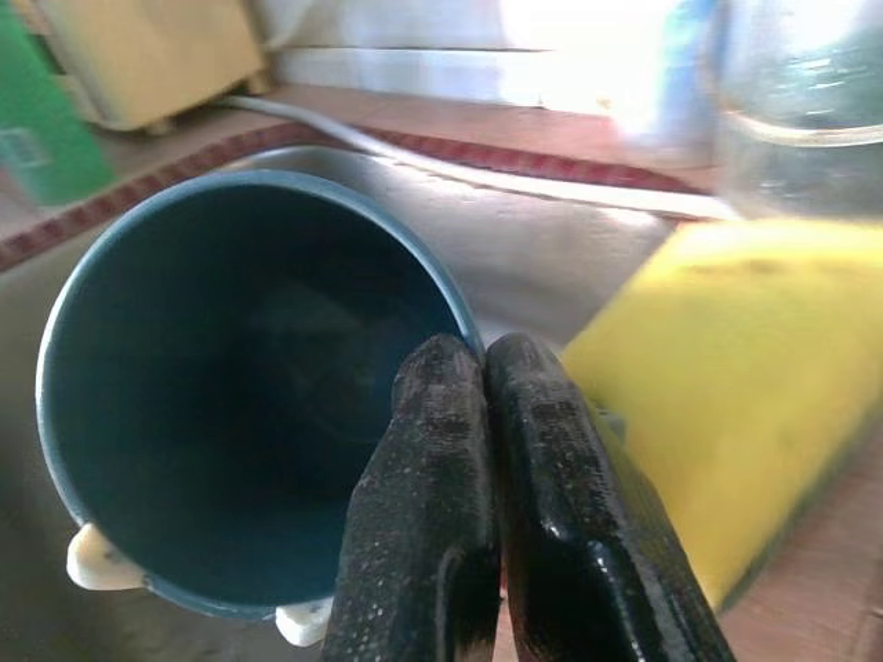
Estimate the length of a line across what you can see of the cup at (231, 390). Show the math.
Physical size: about 8.1 cm
Edges: (121, 588), (344, 189)
Size in pixels = sqrt((344 - 121)^2 + (588 - 189)^2) = 457 px
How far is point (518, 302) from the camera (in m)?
0.372
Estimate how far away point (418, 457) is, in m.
0.062
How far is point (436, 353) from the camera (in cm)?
8.6
